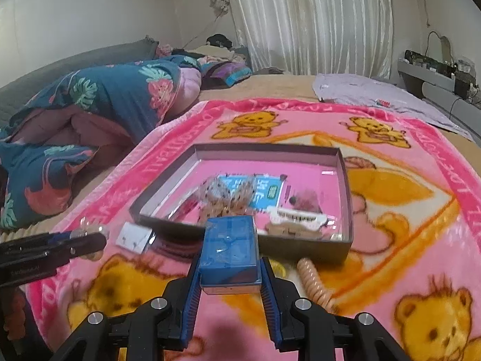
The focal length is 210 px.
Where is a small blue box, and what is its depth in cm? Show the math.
Location: (229, 260)
Edges: (200, 257), (258, 253)
Span in pixels = √((258 - 200)² + (257 - 253)²) = 58 px
Physical span ≈ 3.0 cm
Depth = focal length × physical span / span in pixels = 210 × 3.0 / 58 = 10.9 cm
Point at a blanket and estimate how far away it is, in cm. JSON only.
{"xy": [92, 115], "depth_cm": 48.1}
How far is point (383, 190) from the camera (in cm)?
29.4
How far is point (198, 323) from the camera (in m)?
0.189
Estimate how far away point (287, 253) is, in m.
0.228
